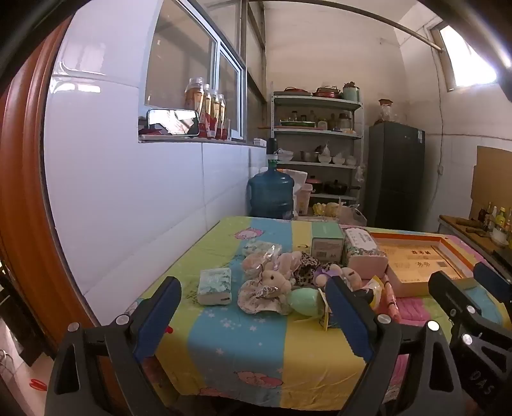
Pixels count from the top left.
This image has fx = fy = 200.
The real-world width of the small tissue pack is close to 54 millimetres.
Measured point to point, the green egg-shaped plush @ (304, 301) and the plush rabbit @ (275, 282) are 51 millimetres apart.
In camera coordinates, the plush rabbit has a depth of 273 millimetres.
